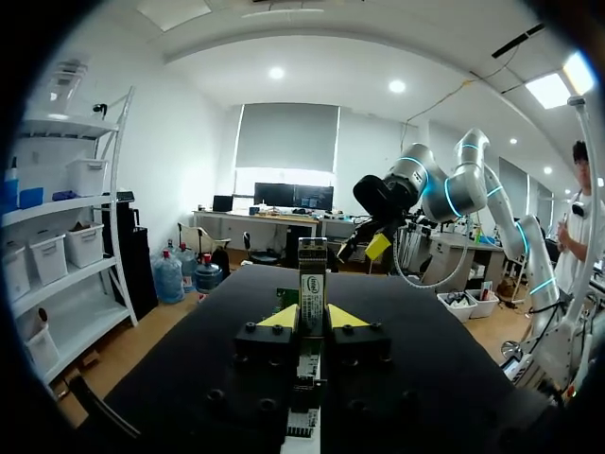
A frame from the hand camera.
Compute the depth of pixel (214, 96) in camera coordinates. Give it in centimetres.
233.1 cm

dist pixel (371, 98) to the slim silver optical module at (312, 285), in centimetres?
308.0 cm

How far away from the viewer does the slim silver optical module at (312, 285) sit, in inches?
4.4 in

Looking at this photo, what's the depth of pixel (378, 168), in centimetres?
292.3 cm

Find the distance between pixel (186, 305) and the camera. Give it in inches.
58.5 in

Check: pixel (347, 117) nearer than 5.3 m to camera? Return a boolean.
true

